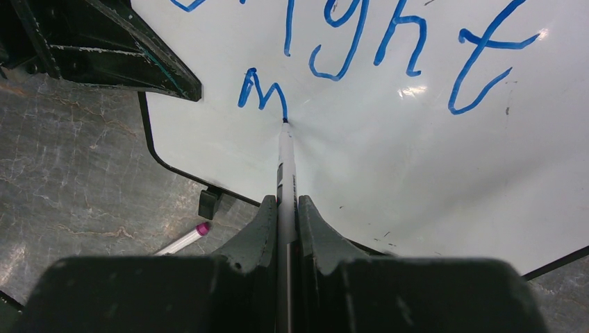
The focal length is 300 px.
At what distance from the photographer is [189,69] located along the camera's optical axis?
0.580ft

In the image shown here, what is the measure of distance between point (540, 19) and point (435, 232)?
0.14 m

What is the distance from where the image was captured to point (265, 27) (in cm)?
14.7

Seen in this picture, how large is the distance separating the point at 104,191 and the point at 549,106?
0.32 m

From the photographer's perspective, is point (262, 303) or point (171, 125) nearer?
point (262, 303)

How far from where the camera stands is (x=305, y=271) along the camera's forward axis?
0.08 meters

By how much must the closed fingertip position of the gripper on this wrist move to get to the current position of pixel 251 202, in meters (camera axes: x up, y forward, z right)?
(-0.012, 0.101, -0.033)

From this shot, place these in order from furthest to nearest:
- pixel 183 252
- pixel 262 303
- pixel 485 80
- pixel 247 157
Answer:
pixel 183 252
pixel 247 157
pixel 485 80
pixel 262 303

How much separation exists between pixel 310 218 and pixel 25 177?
305mm

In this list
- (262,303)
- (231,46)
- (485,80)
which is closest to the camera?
(262,303)

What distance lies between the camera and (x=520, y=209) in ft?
0.56

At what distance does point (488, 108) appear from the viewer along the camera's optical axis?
0.14m

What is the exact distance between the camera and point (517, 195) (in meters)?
0.17

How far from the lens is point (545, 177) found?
15.4 cm

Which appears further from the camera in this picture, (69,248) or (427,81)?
(69,248)

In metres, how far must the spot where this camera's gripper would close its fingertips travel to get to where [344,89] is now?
0.07

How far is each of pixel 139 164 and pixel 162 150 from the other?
0.05 m

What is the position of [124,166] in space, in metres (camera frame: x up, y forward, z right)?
(0.001, 0.273, -0.155)

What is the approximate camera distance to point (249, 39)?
15.4cm

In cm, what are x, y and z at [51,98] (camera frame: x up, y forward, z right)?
(6.4, 27.4, -22.4)

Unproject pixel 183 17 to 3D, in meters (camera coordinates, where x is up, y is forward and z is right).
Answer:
(0.079, 0.156, -0.058)

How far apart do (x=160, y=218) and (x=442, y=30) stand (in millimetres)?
259

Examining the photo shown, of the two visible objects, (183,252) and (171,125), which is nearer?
(171,125)

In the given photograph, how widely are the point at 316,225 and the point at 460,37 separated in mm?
99

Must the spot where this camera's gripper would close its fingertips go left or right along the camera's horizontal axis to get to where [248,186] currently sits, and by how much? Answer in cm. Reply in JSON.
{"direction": "left", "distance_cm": 3.4}

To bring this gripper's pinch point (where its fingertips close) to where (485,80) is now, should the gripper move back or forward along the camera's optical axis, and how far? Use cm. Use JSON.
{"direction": "back", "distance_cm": 1.8}

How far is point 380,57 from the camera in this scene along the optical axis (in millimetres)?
139
